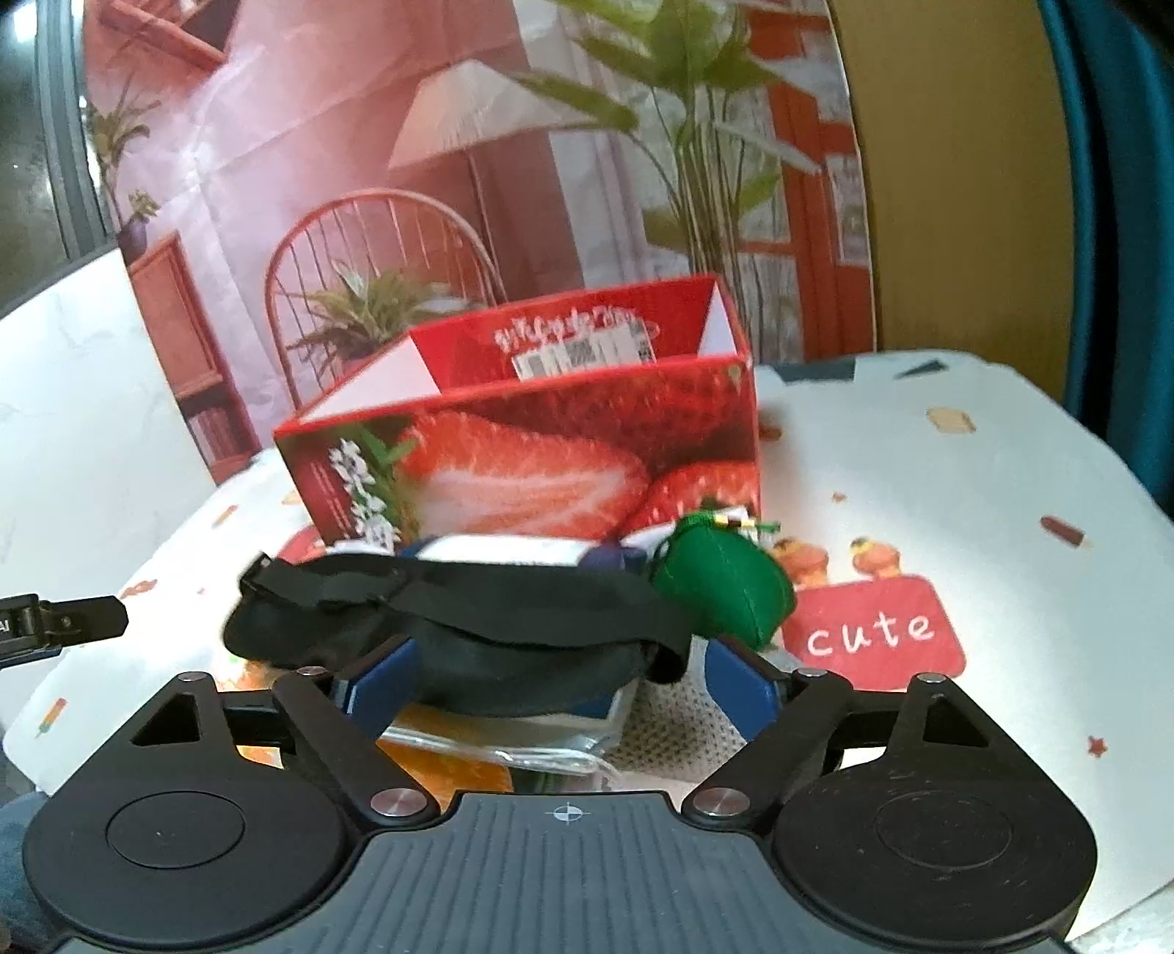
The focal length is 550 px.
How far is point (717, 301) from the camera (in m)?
0.395
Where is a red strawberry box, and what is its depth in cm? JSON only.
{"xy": [529, 456], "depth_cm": 30.1}
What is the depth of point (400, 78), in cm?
53.8
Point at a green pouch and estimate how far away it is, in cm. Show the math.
Position in the image: (723, 588)
Endpoints: (703, 637), (747, 516)
Apparent size = √((747 - 703)² + (637 - 516)²) = 129 px
Real size ≈ 6.0 cm
Depth = focal length × real size / apparent size = 550 × 6.0 / 129 = 25.6 cm
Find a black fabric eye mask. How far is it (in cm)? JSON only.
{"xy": [470, 624], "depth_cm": 18.1}
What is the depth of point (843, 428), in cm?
41.6
